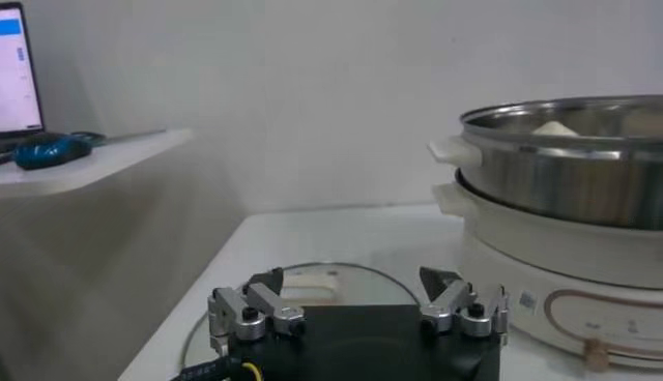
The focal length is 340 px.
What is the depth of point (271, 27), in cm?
64.4
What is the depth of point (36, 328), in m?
0.92
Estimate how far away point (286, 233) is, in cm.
66.6
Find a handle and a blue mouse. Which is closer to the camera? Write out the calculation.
Handle: at (452, 151), depth ~ 37.0 cm
Blue mouse: at (49, 148), depth ~ 40.7 cm
Comparison: 37.0 < 40.7
Closer to the camera: handle
